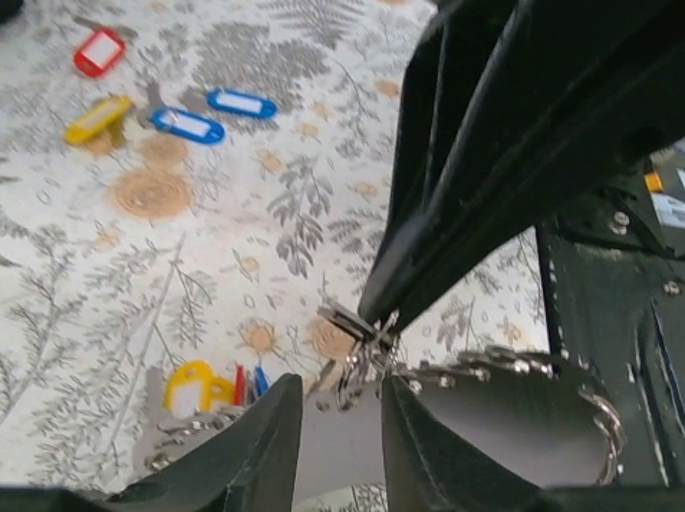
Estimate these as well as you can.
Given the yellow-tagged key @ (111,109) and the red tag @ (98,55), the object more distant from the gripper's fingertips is the red tag.
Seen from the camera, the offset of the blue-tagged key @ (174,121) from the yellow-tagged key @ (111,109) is 1.3 inches to the right, 0.1 inches down and 0.6 inches forward.
